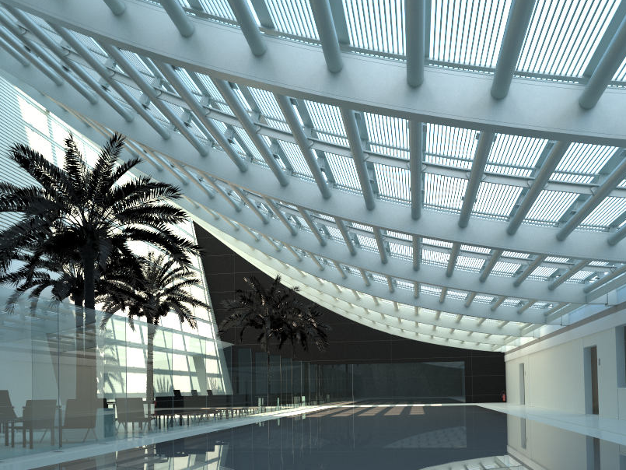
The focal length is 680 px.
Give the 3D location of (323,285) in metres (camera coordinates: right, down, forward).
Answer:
(0.53, 2.40, 32.81)

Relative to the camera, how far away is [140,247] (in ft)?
118

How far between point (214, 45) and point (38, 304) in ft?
17.9

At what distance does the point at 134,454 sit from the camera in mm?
10696

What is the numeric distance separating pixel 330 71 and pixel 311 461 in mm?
5103

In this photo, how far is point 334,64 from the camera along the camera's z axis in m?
8.31

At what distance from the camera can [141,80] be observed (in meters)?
11.8

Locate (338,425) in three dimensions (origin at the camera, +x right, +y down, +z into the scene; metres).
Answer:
(0.75, 5.42, 18.96)

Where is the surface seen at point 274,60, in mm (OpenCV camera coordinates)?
(-457, -2031, 8659)

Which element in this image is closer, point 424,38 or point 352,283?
point 424,38

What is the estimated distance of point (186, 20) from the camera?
340 inches

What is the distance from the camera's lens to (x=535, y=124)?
8.01 meters

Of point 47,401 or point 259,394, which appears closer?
point 47,401

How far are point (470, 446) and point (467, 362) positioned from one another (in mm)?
33095

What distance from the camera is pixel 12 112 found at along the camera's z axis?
26936 millimetres

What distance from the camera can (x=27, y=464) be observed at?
9247 mm

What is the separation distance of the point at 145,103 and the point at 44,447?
7.02 m

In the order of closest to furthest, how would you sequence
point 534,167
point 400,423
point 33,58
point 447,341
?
point 534,167 < point 33,58 < point 400,423 < point 447,341

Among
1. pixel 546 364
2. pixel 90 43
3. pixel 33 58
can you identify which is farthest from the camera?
pixel 546 364

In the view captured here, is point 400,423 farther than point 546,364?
No

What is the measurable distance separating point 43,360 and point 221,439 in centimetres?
438

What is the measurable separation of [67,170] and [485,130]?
11.3 meters

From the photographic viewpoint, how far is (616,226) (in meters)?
13.7
